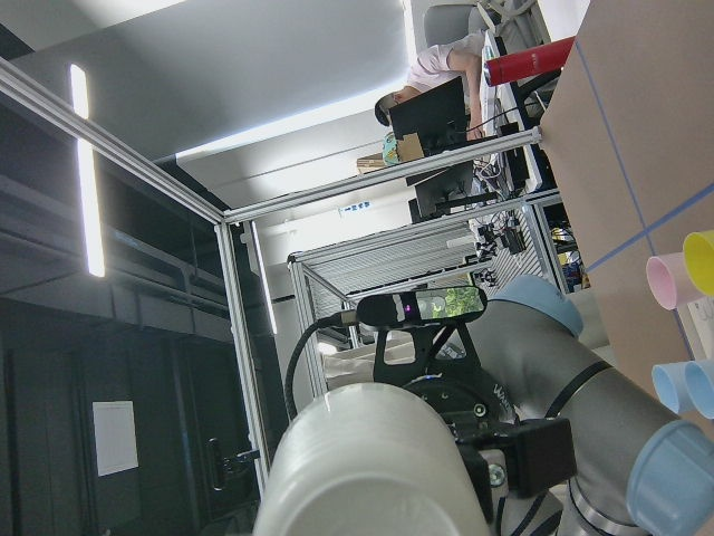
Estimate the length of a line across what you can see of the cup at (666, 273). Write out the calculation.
Actual size ~ 7.0 cm
Edge pixels: (658, 256), (682, 304)
Size in the image = sqrt((682 - 658)**2 + (304 - 256)**2) = 54 px
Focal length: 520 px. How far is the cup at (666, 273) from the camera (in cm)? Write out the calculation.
Depth = focal length * actual size / size in the image = 520 * 7.0 / 54 = 67.4 cm
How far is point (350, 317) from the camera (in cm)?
36.1
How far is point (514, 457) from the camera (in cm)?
23.4
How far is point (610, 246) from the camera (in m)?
1.09
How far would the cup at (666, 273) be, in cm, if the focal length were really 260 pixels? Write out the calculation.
Depth = focal length * actual size / size in the image = 260 * 7.0 / 54 = 33.7 cm
